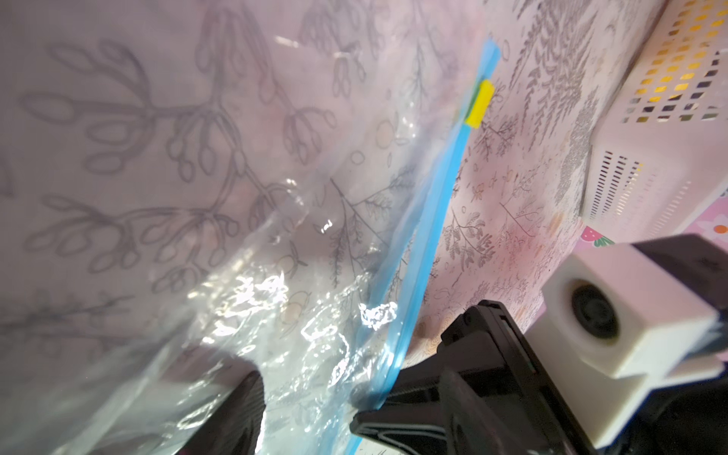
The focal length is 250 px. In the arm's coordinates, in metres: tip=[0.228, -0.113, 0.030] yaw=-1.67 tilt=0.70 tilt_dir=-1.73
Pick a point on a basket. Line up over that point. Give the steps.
Basket: pixel (635, 176)
Spot straight below the gripper: (314, 342)
Offset right in the picture ≈ 0.386 m
Offset up in the picture ≈ 0.010 m
Picture right, in the arm's axes = (cos(yaw), sin(yaw)) = (cos(-1.67), sin(-1.67)) = (-0.099, -0.995)
Picture up, in the arm's axes = (-sin(yaw), cos(yaw)) = (0.995, -0.099)
Move = offset right * picture right + offset up * picture up = 0.386 * (-0.099, -0.995) + 0.010 * (0.995, -0.099) = (-0.028, -0.385) m
New position = tip + move = (0.228, -0.113) + (-0.028, -0.385) = (0.200, -0.498) m
Length of the move = sqrt((-0.028)^2 + (-0.385)^2) = 0.386 m
Lined up to begin with (within 0.02 m)? 0.386 >= 0.02, so no
